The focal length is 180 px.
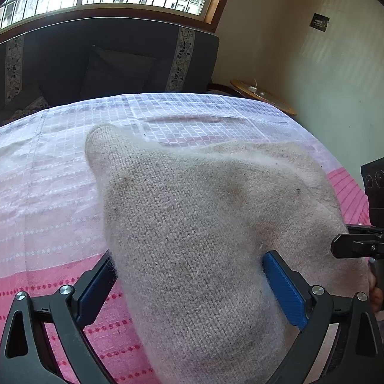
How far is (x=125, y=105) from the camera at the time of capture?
11.13 inches

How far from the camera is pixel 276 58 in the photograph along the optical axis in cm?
118.9

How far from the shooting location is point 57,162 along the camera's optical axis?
0.17m

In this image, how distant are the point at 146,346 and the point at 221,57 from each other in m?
1.57

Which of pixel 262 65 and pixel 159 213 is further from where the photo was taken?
pixel 262 65

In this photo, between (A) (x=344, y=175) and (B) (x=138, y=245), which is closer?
(B) (x=138, y=245)

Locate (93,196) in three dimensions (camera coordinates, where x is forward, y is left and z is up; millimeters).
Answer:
(150, 91, -4)

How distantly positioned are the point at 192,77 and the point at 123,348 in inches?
49.17

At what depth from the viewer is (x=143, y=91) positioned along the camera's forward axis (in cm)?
91.5

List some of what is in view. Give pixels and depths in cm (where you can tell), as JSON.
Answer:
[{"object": "desk", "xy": [28, 201]}, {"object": "beige knitted sweater", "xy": [196, 236], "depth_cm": 7.6}]

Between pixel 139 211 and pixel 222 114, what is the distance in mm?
335

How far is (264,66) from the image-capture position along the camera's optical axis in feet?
4.32

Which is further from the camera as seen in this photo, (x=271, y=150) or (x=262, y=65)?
(x=262, y=65)

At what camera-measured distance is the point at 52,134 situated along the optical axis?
0.19 metres

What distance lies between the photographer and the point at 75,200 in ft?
0.46

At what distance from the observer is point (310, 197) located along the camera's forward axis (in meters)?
0.14

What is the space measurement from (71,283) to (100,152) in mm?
95

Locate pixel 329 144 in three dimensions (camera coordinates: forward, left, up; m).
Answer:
(1.094, -1.086, 0.384)
